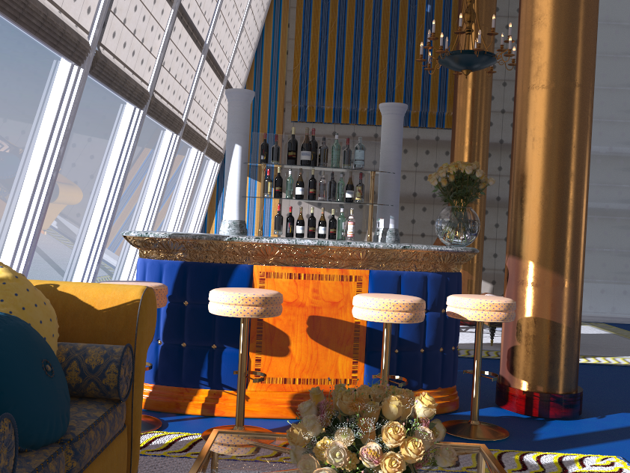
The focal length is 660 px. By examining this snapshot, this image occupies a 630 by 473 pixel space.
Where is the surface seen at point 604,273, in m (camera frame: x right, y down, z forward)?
(4.51, 0.58, 10.35)

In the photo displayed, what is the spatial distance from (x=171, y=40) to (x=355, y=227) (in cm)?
261

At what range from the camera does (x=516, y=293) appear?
4.33 metres

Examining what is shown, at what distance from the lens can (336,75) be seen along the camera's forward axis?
410 inches

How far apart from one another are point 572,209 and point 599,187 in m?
6.77

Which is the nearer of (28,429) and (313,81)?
(28,429)

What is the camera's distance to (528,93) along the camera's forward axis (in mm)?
4317

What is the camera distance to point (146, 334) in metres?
2.72

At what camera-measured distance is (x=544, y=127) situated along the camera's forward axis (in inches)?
167

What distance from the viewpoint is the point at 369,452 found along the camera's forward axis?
1.60m

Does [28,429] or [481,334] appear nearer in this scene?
[28,429]

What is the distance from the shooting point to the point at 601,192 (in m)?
10.3

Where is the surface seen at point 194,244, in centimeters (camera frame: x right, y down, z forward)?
(-70, 5, 385)

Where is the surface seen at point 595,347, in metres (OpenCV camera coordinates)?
(3.11, 1.23, 7.35)

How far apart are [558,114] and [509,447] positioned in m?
2.06

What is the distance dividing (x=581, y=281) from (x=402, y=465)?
3.09m

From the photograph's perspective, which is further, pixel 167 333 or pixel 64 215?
pixel 64 215

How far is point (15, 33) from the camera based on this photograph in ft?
76.4

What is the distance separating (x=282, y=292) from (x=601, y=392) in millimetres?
2809

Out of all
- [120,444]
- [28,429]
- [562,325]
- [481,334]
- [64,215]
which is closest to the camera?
[28,429]

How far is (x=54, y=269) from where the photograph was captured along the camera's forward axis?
24829mm

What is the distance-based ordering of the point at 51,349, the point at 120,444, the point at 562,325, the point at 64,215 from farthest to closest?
the point at 64,215, the point at 562,325, the point at 120,444, the point at 51,349

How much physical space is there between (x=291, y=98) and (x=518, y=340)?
7.10m
